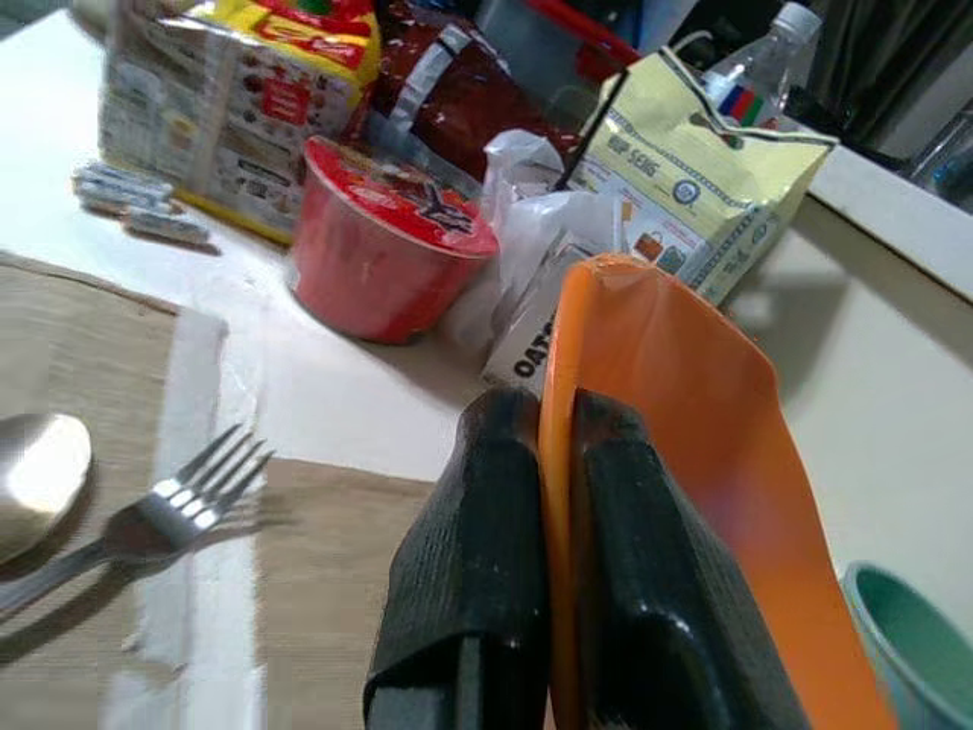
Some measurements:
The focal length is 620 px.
Does the width of the red cup near (388, 245) fall short of 190 millimetres?
[A] Yes [B] No
A
Seen in the photo, is the red cup near (388, 245) positioned left or right of the fork near (154, 519)?
[A] left [B] right
B
Is the red cup near (388, 245) at a smaller or larger distance from the camera than the fork near (154, 519)? Choose closer or farther.
[A] closer [B] farther
B
Assuming the fork near (154, 519) stays put, should the red cup near (388, 245) be carried down or up in the picture to reach it?
[A] up [B] down
B
